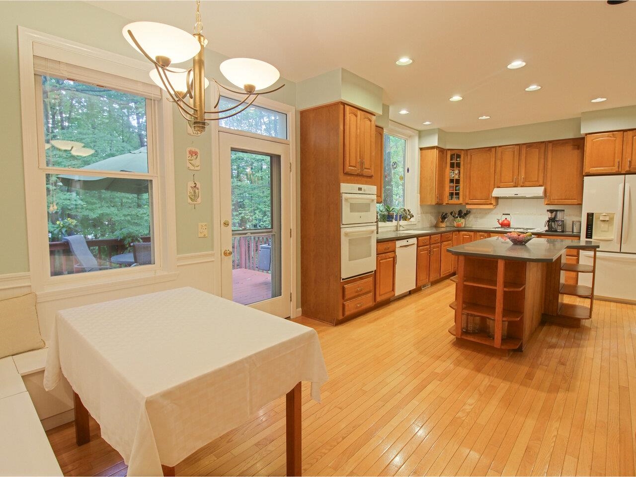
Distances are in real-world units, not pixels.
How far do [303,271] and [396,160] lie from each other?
3.14 meters

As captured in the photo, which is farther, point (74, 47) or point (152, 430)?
point (74, 47)

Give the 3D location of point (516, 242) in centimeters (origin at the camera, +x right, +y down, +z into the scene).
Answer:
(211, 5, 359)

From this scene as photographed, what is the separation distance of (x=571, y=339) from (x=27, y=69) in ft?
16.5

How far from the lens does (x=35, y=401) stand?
6.38 ft

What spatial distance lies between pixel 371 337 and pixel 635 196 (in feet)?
13.5

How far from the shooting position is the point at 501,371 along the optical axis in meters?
2.76

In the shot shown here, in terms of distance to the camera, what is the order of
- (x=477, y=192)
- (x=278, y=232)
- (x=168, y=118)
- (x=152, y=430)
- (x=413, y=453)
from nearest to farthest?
(x=152, y=430)
(x=413, y=453)
(x=168, y=118)
(x=278, y=232)
(x=477, y=192)

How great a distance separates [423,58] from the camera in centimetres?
322

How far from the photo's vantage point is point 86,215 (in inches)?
97.7

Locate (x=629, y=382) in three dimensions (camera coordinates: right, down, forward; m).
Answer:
(2.36, 1.09, 2.55)

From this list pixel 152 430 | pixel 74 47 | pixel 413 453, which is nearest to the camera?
pixel 152 430

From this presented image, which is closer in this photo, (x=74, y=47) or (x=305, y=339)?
(x=305, y=339)

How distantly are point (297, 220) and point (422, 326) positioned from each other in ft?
6.11

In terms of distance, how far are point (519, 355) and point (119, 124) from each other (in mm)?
3908

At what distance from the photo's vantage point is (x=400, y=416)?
7.06 feet

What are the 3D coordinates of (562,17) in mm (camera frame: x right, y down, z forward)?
(1820, -1650, 2510)

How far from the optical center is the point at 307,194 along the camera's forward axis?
3928 mm

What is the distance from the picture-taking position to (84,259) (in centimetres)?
250

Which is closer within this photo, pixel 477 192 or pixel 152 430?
pixel 152 430

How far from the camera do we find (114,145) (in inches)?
102

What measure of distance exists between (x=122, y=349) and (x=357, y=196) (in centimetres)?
296

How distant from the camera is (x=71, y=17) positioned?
2.27m
